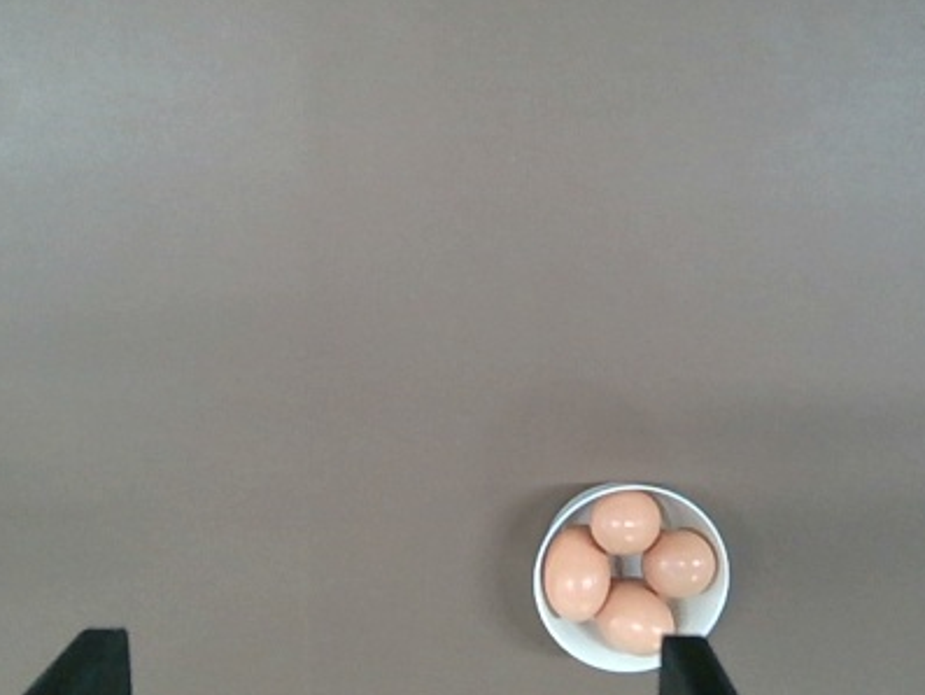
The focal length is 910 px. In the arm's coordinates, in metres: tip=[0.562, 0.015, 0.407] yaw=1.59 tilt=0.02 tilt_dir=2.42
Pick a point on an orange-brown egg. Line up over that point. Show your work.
Orange-brown egg: pixel (634, 619)
Spot straight below the gripper: (430, 355)
Offset right in the image ≈ 0.117 m
Offset up in the image ≈ -0.147 m
Image right, in the arm's axes = (cos(yaw), sin(yaw)) = (cos(1.59), sin(1.59)) = (-0.019, 1.000)
Image up, in the arm's axes = (-sin(yaw), cos(yaw)) = (-1.000, -0.019)
Move = offset right × image right + offset up × image up = 0.117 × (-0.019, 1.000) + (-0.147) × (-1.000, -0.019) = (0.145, 0.120) m
Goal = tip + move = (0.562, 0.015) + (0.145, 0.120) = (0.707, 0.135) m
Length of the move = √(0.145² + 0.120²) = 0.188 m
Lined up before moving (within 0.02 m)? 0.188 ≥ 0.02, so no
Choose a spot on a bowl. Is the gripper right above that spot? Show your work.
Bowl: pixel (697, 614)
Spot straight below the gripper: (430, 355)
Offset right in the image ≈ 0.161 m
Offset up in the image ≈ -0.156 m
Image right, in the arm's axes = (cos(yaw), sin(yaw)) = (cos(1.59), sin(1.59)) = (-0.019, 1.000)
Image up, in the arm's axes = (-sin(yaw), cos(yaw)) = (-1.000, -0.019)
Move = offset right × image right + offset up × image up = 0.161 × (-0.019, 1.000) + (-0.156) × (-1.000, -0.019) = (0.153, 0.164) m
Goal = tip + move = (0.562, 0.015) + (0.153, 0.164) = (0.715, 0.179) m
Length of the move = √(0.153² + 0.164²) = 0.224 m
Lined up (within 0.02 m)? 0.224 ≥ 0.02, so no
